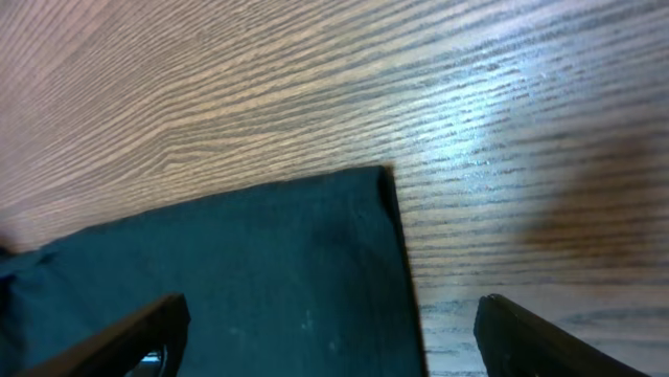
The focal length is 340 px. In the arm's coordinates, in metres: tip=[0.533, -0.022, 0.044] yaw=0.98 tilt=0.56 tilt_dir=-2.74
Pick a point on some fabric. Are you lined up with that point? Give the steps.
Fabric: pixel (279, 256)
Going straight down, the gripper lands at: (387, 258)
Offset right in the image: about -0.054 m
Offset up in the image: about -0.007 m
Image right, in the arm's axes = (cos(yaw), sin(yaw)) = (cos(0.98), sin(0.98)) = (0.557, 0.830)
Image up, in the arm's axes = (-sin(yaw), cos(yaw)) = (-0.830, 0.557)
Move = offset right * image right + offset up * image up = -0.054 * (0.557, 0.830) + (-0.007) * (-0.830, 0.557) = (-0.024, -0.049) m
Target = tip + move = (0.533, -0.022) + (-0.024, -0.049) = (0.509, -0.071) m
Distance to move = sqrt((-0.024)^2 + (-0.049)^2) = 0.055 m
Lined up (within 0.02 m)? 0.055 >= 0.02, so no
